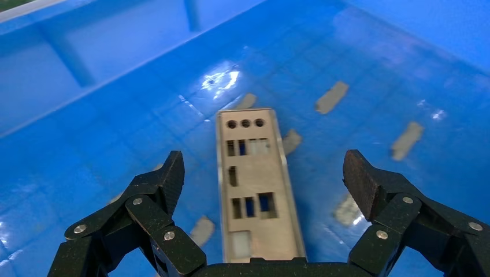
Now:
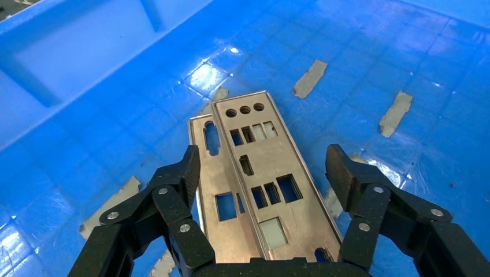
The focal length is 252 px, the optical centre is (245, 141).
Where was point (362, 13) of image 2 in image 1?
[383, 44]
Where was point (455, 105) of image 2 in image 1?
[460, 140]
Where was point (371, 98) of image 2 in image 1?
[385, 123]
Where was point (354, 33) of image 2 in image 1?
[375, 61]
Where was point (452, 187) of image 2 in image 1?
hidden
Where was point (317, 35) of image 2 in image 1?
[341, 58]
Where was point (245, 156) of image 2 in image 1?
moved
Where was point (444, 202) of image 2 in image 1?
hidden
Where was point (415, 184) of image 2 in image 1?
hidden
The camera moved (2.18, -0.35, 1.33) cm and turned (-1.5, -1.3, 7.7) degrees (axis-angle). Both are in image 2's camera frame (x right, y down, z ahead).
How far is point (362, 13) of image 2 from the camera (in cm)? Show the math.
Match in image 1: (383, 44)
Lens distortion: small
With the camera's turn undone = (383, 44) rotated by (1.5, 1.3, -7.7) degrees = (377, 17)
Shift in x = 377 - 362 = 15 px
Pixels from centre = 377 - 245 = 132 px
Depth = (focal length * move right - pixels from centre * move ahead) / shift = (252 * 2.18 - 132 * 1.33) / 15 = (549.36 - 175.56) / 15 = 373.8 / 15 = 24.9 cm
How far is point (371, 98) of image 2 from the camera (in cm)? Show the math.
Match in image 1: (385, 123)
Lens distortion: small
With the camera's turn undone = (385, 123) rotated by (1.5, 1.3, -7.7) degrees = (389, 97)
Shift in x = 389 - 371 = 18 px
Pixels from centre = 389 - 245 = 144 px
Depth = (focal length * move right - pixels from centre * move ahead) / shift = (252 * 2.18 - 144 * 1.33) / 18 = (549.36 - 191.52) / 18 = 357.84 / 18 = 19.9 cm
